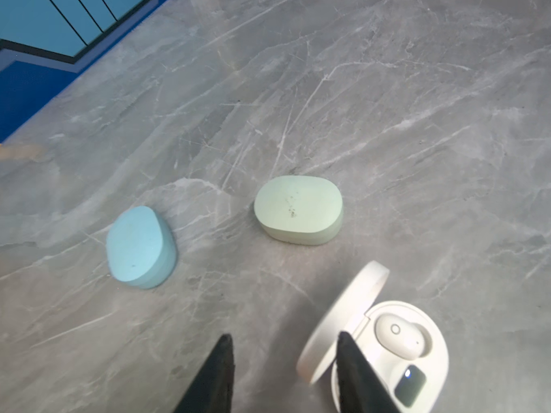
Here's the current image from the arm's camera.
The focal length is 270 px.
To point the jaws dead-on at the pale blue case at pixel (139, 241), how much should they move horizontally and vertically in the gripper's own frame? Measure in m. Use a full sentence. To line the gripper up with the pale blue case at pixel (139, 241) in its own frame, it should move 0.104 meters to the left and 0.027 meters down.
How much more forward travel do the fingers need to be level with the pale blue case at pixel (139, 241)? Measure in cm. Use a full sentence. Along the gripper's pointing direction, the pale blue case at pixel (139, 241) lies ahead of the fingertips by 9.5 centimeters.
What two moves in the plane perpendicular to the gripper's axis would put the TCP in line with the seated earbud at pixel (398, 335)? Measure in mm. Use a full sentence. The in-plane displacement from the gripper axis to the seated earbud at pixel (398, 335) amounts to 52 millimeters to the right and 25 millimeters down.
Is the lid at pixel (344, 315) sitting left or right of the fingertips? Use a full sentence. The lateral correction needed for the lid at pixel (344, 315) is to the right.
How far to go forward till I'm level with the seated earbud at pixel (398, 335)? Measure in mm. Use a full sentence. The gripper's remaining advance to be level with the seated earbud at pixel (398, 335) is 23 millimeters.
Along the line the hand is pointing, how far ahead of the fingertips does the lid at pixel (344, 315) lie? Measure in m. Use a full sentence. The forward distance from the fingertips along the gripper's axis to the lid at pixel (344, 315) is 0.023 meters.
